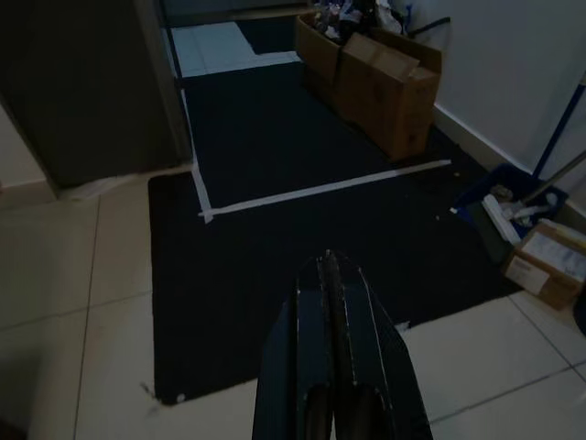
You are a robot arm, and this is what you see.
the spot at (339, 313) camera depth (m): 0.077
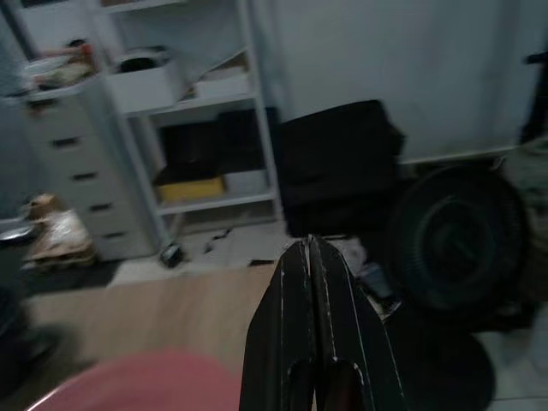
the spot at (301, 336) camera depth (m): 0.070
